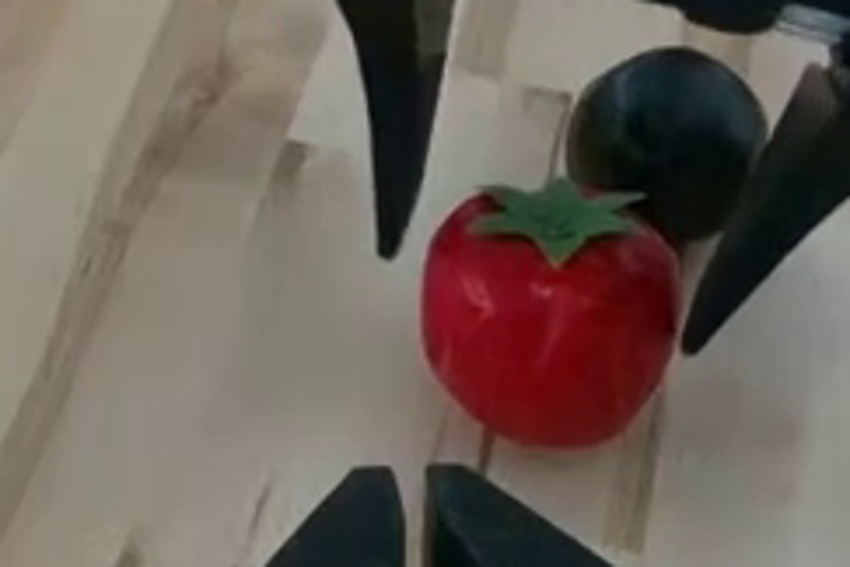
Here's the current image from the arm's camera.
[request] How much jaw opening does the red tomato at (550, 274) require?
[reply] approximately 6.1 cm
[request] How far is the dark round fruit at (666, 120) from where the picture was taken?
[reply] approximately 31.2 cm
